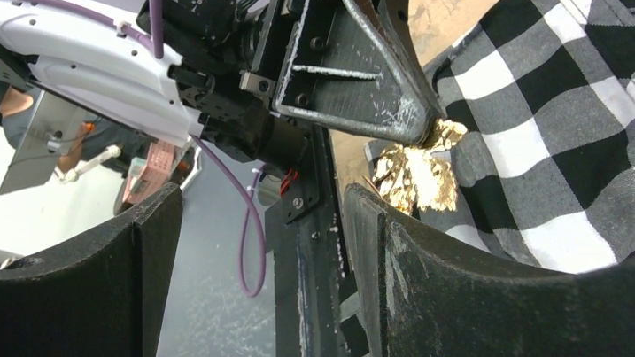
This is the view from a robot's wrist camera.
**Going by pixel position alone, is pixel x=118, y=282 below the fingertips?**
yes

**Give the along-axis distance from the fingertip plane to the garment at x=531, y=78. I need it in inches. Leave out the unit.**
5.8

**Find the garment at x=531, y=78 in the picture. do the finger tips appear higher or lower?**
lower

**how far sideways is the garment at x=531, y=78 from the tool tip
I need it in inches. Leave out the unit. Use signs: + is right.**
+8.2

